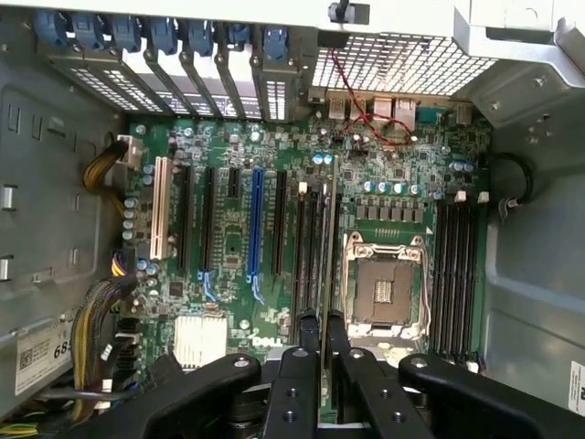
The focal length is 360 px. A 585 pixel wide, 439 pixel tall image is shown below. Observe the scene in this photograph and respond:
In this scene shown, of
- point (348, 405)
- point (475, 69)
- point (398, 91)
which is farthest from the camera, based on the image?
point (398, 91)

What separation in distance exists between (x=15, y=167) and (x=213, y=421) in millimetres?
186

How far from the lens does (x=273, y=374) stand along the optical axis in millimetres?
106

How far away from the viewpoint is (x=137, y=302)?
30.3 cm

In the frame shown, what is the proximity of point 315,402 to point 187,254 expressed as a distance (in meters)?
0.246

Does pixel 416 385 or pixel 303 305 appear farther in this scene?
pixel 303 305

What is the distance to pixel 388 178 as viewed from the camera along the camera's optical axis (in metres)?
0.321

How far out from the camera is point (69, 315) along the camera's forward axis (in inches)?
10.01

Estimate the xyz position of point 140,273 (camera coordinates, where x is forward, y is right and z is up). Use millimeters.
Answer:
(304, -129, -43)

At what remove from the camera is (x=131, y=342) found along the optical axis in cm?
30.4

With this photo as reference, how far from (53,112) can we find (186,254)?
0.141 meters

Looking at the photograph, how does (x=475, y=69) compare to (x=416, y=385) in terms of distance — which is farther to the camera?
(x=475, y=69)

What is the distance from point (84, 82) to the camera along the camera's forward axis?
24.1 centimetres

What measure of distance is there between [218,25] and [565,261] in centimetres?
25.6

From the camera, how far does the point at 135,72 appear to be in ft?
0.736

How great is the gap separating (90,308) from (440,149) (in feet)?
1.002

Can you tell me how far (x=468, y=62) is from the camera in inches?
8.87

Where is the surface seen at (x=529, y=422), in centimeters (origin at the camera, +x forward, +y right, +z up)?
(7.5, 5.0, -4.2)

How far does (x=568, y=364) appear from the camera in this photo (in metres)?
0.226

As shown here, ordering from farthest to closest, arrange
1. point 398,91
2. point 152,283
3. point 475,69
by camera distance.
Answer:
point 152,283
point 398,91
point 475,69

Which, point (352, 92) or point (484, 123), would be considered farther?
point (484, 123)

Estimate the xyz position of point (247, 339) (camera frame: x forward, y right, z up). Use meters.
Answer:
(0.318, -0.039, -0.103)

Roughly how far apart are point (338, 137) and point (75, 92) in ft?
0.645
